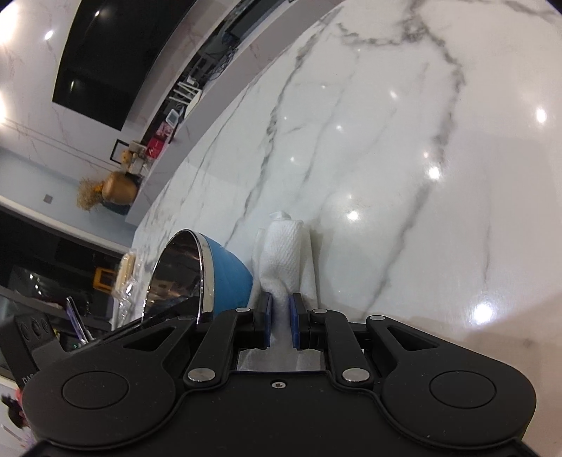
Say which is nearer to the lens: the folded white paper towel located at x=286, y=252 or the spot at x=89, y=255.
the folded white paper towel located at x=286, y=252

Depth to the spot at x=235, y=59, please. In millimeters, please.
approximately 1114 millimeters

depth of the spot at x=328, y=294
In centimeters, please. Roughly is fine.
approximately 16 centimeters

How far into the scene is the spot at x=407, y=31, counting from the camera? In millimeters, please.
approximately 168 millimeters

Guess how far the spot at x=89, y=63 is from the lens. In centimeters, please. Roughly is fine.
approximately 107 centimeters

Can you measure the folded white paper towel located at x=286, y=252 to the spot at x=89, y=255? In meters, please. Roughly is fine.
approximately 3.24 meters

